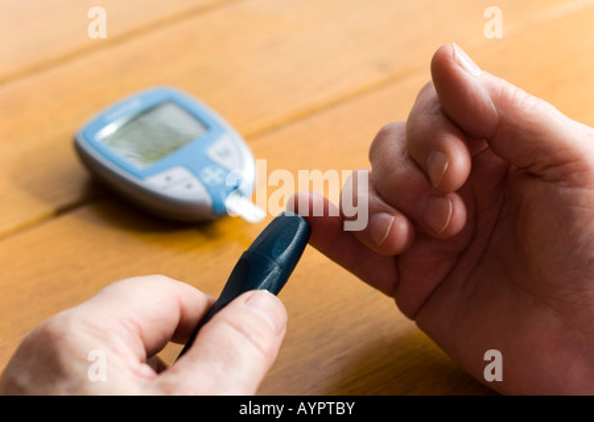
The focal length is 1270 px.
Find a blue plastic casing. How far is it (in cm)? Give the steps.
Location: (177, 169)
Edge pixels: (77, 133), (252, 182)
Span in the image = sqrt((252 - 77)**2 + (182 - 133)**2) = 182 px
Physical span ~ 7.1 cm
Depth = focal length * physical span / span in the image = 1270 * 7.1 / 182 = 49.5 cm
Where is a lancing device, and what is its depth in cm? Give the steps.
Location: (263, 263)
Edge pixels: (178, 356), (305, 220)
Span in the image = sqrt((305 - 178)**2 + (356 - 220)**2) = 186 px
Physical span ~ 6.0 cm
Depth = focal length * physical span / span in the image = 1270 * 6.0 / 186 = 41.0 cm
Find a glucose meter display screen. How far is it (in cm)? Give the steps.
Location: (152, 135)
Edge pixels: (106, 145), (201, 123)
Span in the image = sqrt((201 - 106)**2 + (145 - 123)**2) = 98 px
Physical span ~ 4.0 cm
Depth = focal length * physical span / span in the image = 1270 * 4.0 / 98 = 51.8 cm
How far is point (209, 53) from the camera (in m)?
0.577
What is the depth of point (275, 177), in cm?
50.9
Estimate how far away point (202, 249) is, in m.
0.482
